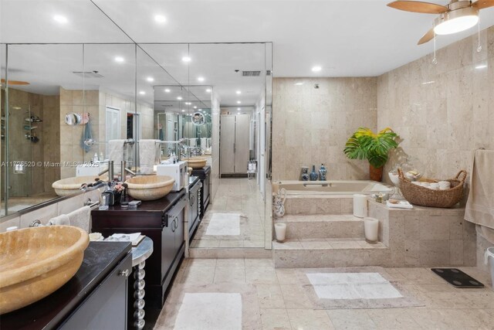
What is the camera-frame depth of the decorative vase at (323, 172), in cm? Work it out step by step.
Edge pixels: (322, 163), (322, 181)
Real size across the view ≈ 31.9 cm
Size in pixels = 181 − 163 = 18 px
Focal length ≈ 260 px
Distance = focal length × real size ÷ size in pixels = 260 × 31.9 ÷ 18 = 460.8 cm
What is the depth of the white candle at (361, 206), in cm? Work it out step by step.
Edge pixels: (360, 193), (360, 218)
Real size across the view ≈ 32.0 cm
Size in pixels = 218 − 193 = 25 px
Distance = focal length × real size ÷ size in pixels = 260 × 32.0 ÷ 25 = 332.8 cm
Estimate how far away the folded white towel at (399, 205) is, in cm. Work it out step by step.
Edge pixels: (386, 204), (413, 205)
Real size across the view ≈ 31.8 cm
Size in pixels = √((413 − 386)² + (205 − 204)²) = 27 px
Distance = focal length × real size ÷ size in pixels = 260 × 31.8 ÷ 27 = 306.2 cm
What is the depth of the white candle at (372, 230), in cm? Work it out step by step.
Edge pixels: (371, 217), (370, 242)
Real size across the view ≈ 30.3 cm
Size in pixels = √((371 − 370)² + (242 − 217)²) = 25 px
Distance = focal length × real size ÷ size in pixels = 260 × 30.3 ÷ 25 = 315.1 cm
